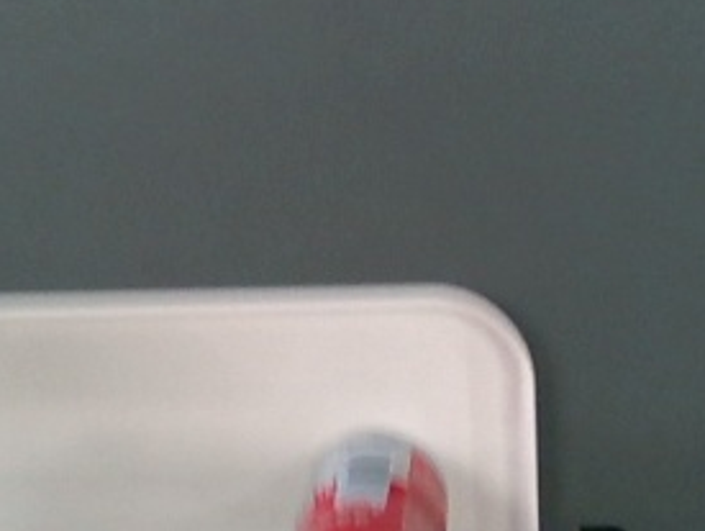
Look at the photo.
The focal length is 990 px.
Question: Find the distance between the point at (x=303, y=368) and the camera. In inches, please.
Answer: Somewhere near 14.2 inches.

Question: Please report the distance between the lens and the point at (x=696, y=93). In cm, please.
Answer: I'd say 33.1 centimeters.

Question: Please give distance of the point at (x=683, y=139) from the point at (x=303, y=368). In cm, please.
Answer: Roughly 15.5 centimeters.

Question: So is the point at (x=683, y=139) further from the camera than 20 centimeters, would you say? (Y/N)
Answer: Y

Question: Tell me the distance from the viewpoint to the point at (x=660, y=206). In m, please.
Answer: Maybe 0.341 meters.

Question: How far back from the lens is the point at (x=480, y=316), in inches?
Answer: Roughly 13.9 inches.

